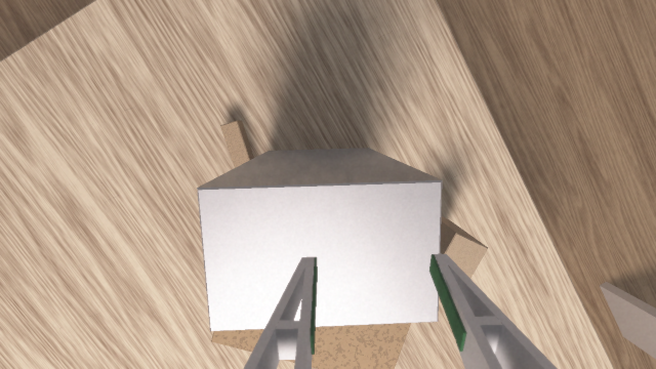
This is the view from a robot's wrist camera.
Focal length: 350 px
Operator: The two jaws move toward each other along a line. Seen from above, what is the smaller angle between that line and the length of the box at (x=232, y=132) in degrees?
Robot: 76
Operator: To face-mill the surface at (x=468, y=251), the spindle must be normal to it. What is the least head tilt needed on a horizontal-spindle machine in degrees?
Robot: 90
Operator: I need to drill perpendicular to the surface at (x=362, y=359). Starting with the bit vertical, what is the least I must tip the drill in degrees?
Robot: 0
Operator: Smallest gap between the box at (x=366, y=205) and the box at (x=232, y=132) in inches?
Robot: 0.4
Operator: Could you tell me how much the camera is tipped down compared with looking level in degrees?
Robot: 80
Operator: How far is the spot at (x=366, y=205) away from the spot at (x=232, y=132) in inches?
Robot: 8.3
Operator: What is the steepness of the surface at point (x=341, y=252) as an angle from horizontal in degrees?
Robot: 0
